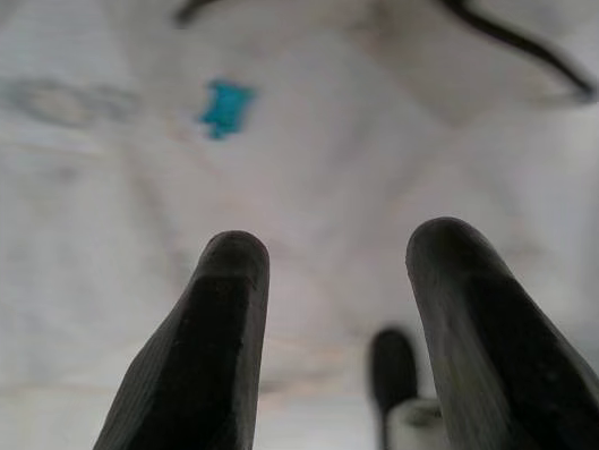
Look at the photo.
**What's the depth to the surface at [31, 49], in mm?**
Around 813 mm

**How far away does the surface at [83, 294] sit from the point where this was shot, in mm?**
Around 758 mm

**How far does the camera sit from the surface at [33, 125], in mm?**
Around 800 mm

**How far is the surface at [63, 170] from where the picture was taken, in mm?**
Around 782 mm

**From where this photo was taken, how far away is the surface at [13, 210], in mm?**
Around 796 mm

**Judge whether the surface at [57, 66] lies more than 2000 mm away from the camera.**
No

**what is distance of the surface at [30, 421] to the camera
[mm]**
Around 763 mm

